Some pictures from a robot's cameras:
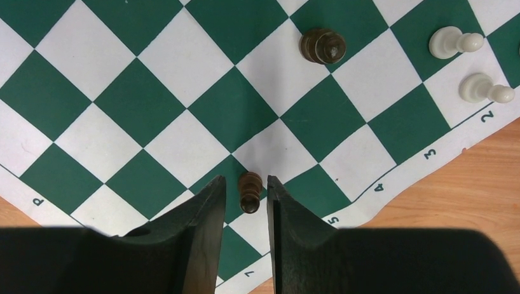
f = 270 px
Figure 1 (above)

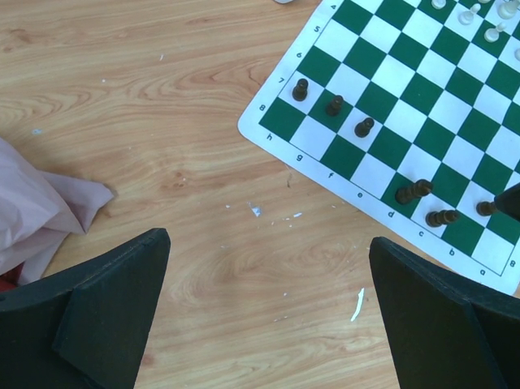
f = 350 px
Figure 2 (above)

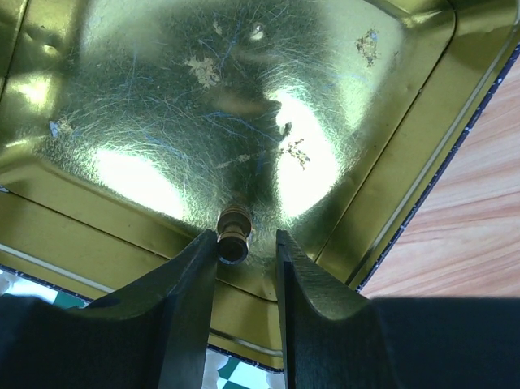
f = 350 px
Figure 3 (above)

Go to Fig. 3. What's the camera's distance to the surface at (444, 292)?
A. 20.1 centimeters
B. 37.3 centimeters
A
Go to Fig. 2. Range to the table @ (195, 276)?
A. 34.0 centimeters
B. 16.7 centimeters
A
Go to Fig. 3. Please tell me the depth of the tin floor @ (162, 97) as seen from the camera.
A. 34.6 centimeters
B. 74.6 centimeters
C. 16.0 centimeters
C
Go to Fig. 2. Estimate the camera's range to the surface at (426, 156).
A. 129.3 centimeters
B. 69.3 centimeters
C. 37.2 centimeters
C
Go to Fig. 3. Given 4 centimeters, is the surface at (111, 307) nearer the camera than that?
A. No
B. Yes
A
